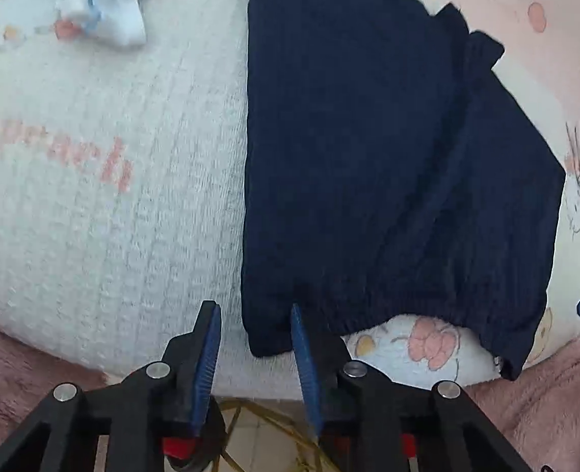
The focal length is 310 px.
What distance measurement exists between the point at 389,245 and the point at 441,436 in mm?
101

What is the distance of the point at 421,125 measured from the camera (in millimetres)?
169

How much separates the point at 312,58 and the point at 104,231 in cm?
13.3

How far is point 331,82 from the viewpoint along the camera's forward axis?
0.495 ft

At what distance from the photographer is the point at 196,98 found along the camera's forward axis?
127 millimetres

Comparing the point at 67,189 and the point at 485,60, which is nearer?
the point at 67,189

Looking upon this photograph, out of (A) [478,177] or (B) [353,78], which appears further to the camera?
(A) [478,177]

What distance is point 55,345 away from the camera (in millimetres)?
95

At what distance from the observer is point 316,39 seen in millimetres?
152

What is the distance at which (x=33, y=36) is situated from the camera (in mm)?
97

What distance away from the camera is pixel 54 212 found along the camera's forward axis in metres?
0.10

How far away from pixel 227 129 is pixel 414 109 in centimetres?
11.5

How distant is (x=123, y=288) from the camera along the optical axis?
108 mm

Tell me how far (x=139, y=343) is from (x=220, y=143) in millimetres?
90

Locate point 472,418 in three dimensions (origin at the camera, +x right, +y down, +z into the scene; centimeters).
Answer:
(4.7, 4.5, 5.9)

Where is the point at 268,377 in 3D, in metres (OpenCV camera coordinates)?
(-0.008, 0.061, 0.125)

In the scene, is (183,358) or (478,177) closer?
(183,358)

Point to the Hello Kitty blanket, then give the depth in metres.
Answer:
(82, 207), 0.105 metres
